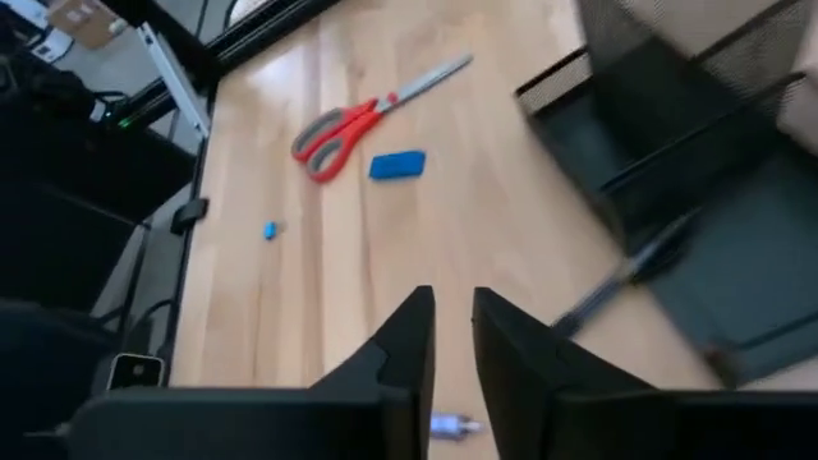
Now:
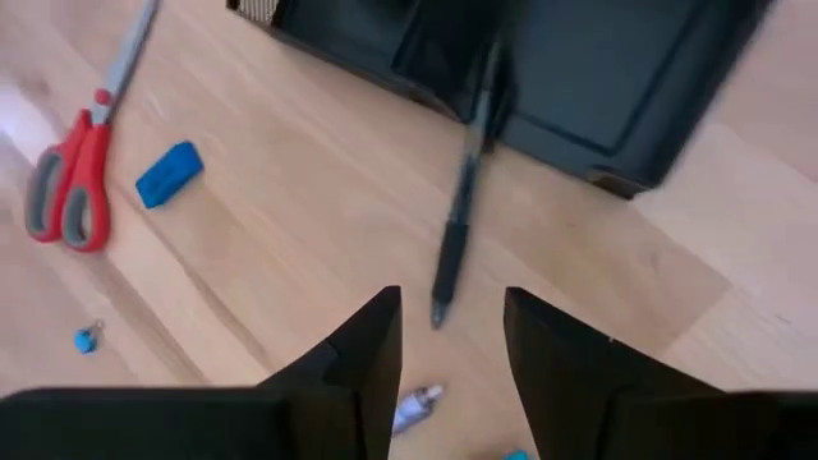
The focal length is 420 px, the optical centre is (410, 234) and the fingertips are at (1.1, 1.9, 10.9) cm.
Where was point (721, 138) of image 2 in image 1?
out of view
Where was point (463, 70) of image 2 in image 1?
[643, 223]
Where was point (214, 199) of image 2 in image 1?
[413, 196]
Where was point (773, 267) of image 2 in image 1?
out of view
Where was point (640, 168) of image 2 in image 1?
[759, 366]
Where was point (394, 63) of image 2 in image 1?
[605, 185]
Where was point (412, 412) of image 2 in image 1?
[448, 428]
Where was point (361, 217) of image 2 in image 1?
[502, 269]
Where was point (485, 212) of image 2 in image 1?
[600, 324]
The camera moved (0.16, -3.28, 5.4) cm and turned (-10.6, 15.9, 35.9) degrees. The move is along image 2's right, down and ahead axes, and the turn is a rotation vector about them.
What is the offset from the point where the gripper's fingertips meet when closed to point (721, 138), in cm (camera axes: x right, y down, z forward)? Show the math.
In image 1: out of view, so can't triangulate
Depth ≈ 16.6 cm
Right of the camera = (x − centre x) × depth / focal length = (721 − 410) × 16.6 / 420 = 12.3 cm
Down from the camera = (y − centre y) × depth / focal length = (138 − 234) × 16.6 / 420 = -3.8 cm
From the fingertips = (right, down, depth) − fingertips = (12.3, -3.8, 16.6) − (1.1, 1.9, 10.9) = (11.2, -5.7, 5.7) cm
Between the fingers? no
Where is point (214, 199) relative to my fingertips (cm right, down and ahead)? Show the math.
In image 1: (413, 196)
Lens distortion: small
With the camera's turn undone = (413, 196) rotated by (10.6, -15.9, -35.9) degrees = (249, 160)
Parallax in y = 160 − 199 = -39 px
Pixels from centre = 160 − 234 = -74 px
Depth = (focal length × move down − pixels from centre × move ahead) / parallax = (420 × (-3.28) − (-74) × 5.4) / (-39) = (-1377.6 − (-399.6)) / (-39) = -978 / (-39) = 25.1 cm
Right of the camera = (x − centre x) × depth / focal length = (214 − 410) × 25.1 / 420 = -11.7 cm
Down from the camera = (y − centre y) × depth / focal length = (199 − 234) × 25.1 / 420 = -2.1 cm
From the fingertips = (right, down, depth) − fingertips = (-11.7, -2.1, 25.1) − (1.1, 1.9, 10.9) = (-12.8, -4.0, 14.2) cm
Between the fingers? no
